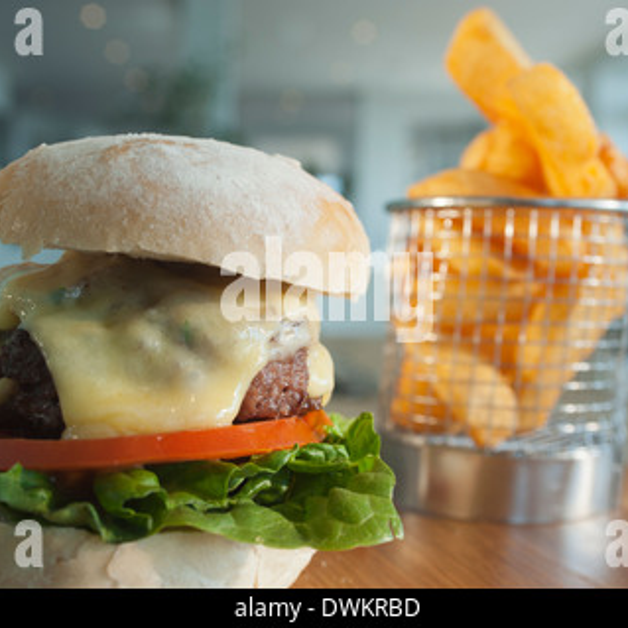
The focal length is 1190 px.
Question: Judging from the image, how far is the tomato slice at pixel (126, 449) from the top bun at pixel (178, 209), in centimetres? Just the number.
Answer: 6.2

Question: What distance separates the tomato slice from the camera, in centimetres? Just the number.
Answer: 29.8

